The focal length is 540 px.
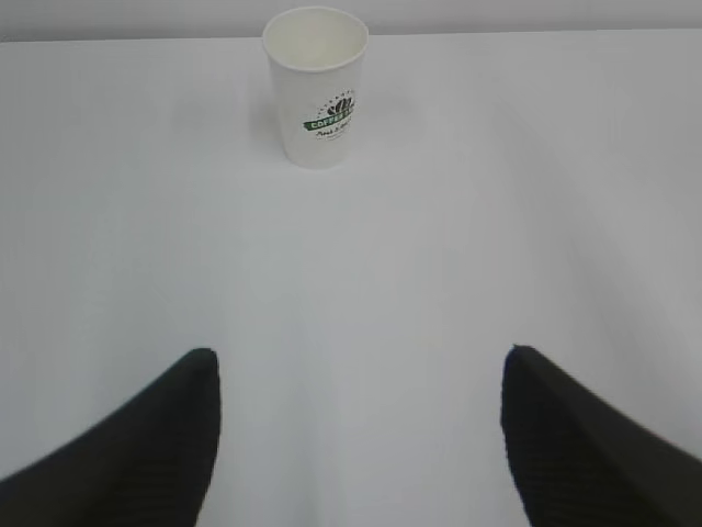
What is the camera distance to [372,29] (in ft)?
2.174

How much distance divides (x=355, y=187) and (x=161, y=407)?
0.414 meters

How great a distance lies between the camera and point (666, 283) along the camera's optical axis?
1.442ft

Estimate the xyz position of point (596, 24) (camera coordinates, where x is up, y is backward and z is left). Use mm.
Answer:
(283, -698, -314)

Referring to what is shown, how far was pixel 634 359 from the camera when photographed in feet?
1.297

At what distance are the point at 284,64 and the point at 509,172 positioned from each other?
238 mm

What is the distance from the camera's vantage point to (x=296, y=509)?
0.323 m

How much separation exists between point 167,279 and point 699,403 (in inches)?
15.51

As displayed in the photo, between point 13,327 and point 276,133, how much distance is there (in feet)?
0.912

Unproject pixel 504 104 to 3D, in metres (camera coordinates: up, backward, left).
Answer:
(0.150, -0.576, -0.162)

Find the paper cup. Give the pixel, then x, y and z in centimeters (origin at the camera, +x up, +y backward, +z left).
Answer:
(316, 89), at (12.1, -42.0, 2.7)

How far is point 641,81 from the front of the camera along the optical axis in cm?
61.1

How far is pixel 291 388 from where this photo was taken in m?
0.370

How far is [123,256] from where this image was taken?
430mm

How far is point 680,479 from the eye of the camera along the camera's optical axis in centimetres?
7.0

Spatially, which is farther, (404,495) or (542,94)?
(542,94)

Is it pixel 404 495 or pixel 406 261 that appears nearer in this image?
pixel 404 495

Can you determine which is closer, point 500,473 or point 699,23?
point 500,473
